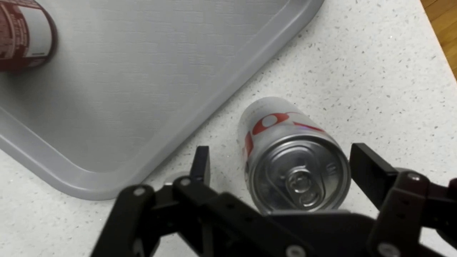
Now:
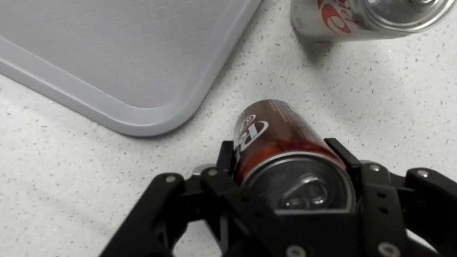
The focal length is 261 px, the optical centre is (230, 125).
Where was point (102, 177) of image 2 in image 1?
[39, 218]
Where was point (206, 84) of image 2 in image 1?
[147, 170]
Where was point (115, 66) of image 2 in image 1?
[71, 131]
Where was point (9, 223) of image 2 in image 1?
out of view
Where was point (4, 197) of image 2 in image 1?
out of view
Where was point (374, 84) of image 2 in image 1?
hidden
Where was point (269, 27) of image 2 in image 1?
[219, 130]
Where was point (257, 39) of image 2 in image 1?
[206, 137]
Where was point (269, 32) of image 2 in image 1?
[218, 134]
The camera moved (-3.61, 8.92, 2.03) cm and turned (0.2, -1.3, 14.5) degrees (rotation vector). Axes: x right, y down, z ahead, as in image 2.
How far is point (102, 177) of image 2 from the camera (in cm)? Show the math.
In image 1: (39, 218)
Lens distortion: small
Without the rotation = (39, 218) rotated by (-0.2, 1.3, -14.5) degrees = (76, 261)
Shift in y = 261 - 177 = 84 px
Pixels from centre = 261 - 125 = 136 px
Depth = (focal length * move down - pixels from centre * move ahead) / shift = (261 * 8.92 - 136 * 2.03) / 84 = (2328.12 - 276.08) / 84 = 2052.04 / 84 = 24.4 cm
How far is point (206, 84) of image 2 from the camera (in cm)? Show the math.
In image 1: (147, 170)
Lens distortion: small
Without the rotation = (147, 170) rotated by (-0.2, 1.3, -14.5) degrees = (167, 189)
Shift in y = 189 - 84 = 105 px
Pixels from centre = 189 - 125 = 64 px
Depth = (focal length * move down - pixels from centre * move ahead) / shift = (261 * 8.92 - 64 * 2.03) / 105 = (2328.12 - 129.92) / 105 = 2198.2 / 105 = 20.9 cm
